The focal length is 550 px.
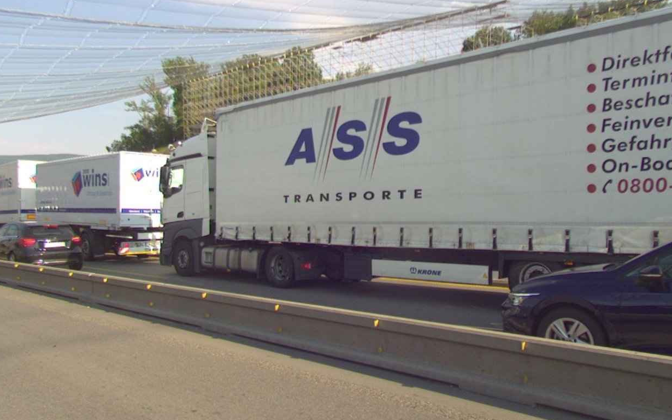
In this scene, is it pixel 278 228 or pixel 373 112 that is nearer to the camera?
pixel 373 112

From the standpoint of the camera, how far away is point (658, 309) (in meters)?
4.46

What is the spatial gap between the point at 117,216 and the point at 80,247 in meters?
2.57

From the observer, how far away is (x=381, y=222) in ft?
31.9

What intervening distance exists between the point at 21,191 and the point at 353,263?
60.7 feet

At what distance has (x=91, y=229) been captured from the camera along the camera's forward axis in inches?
747

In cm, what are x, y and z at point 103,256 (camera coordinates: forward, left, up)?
(1934, 820, -161)

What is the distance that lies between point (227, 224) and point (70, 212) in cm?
1033

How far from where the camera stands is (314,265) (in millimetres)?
11359

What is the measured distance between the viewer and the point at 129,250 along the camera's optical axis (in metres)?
18.0

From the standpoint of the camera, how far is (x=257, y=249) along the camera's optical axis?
492 inches

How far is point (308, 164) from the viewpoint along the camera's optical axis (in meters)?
11.0

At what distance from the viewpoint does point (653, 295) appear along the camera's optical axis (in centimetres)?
452

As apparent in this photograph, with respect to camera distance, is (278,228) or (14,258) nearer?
(278,228)

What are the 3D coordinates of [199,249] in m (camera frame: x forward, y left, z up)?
(13.63, 3.40, -0.97)

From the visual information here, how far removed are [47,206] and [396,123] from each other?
17.4m

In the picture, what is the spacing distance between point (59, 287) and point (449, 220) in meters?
7.76

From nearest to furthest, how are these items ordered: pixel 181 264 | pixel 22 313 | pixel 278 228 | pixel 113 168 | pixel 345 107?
pixel 22 313 < pixel 345 107 < pixel 278 228 < pixel 181 264 < pixel 113 168

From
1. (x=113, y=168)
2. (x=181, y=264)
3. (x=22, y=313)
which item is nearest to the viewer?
(x=22, y=313)

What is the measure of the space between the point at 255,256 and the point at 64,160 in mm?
12305

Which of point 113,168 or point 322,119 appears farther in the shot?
point 113,168

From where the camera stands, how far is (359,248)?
10606 millimetres

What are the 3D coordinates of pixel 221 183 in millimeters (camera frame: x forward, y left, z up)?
(12898, 2692, 604)
